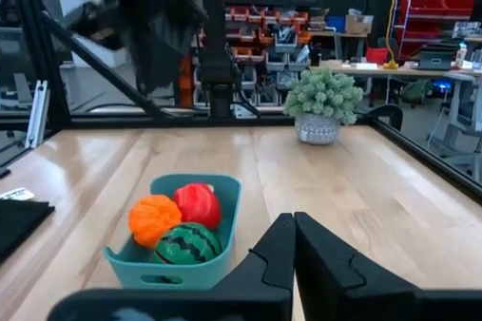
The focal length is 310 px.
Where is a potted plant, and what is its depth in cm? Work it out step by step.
Position in the image: (322, 99)
Opposite edges: (312, 144), (331, 71)
Span in the image = √((331 - 312)² + (144 - 71)²) = 75 px
Real span ≈ 14.1 cm
Distance from the camera = focal length · real span / span in the image = 310 · 14.1 / 75 = 58.3 cm
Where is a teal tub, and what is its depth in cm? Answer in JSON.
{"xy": [141, 273], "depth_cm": 23.2}
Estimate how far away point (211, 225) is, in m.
0.331
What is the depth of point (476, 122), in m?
1.948
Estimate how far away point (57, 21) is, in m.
0.593
